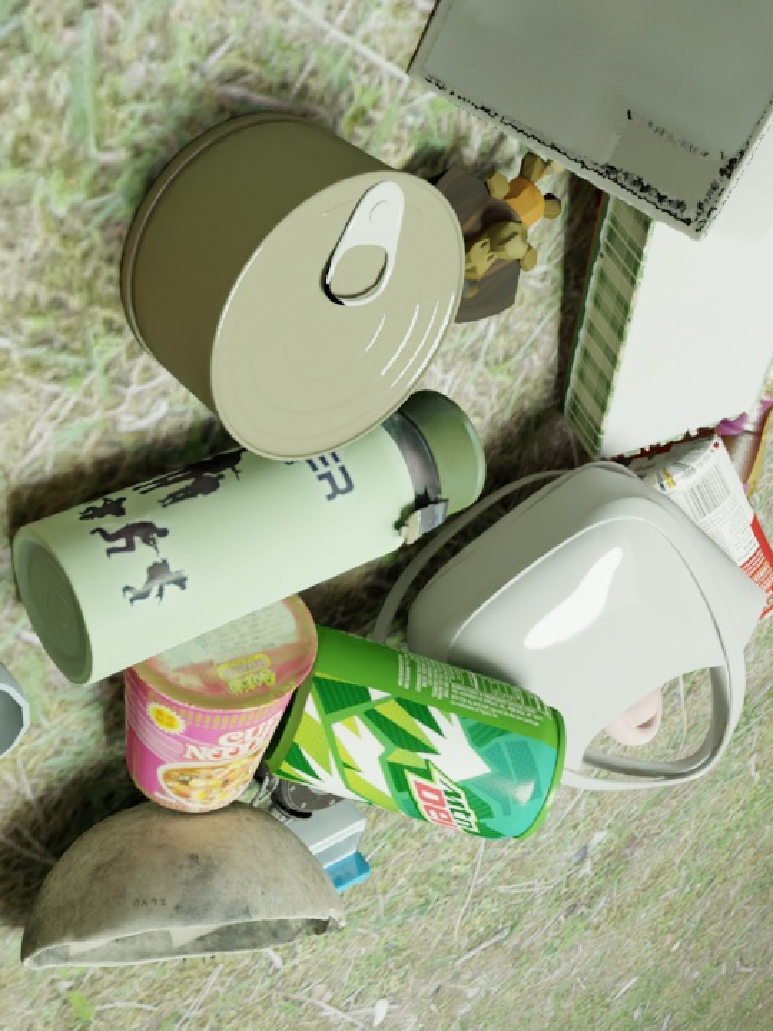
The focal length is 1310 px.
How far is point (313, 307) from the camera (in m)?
0.51
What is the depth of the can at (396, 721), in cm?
69.9
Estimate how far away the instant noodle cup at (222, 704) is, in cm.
66.5
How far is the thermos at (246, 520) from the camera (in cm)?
62.2
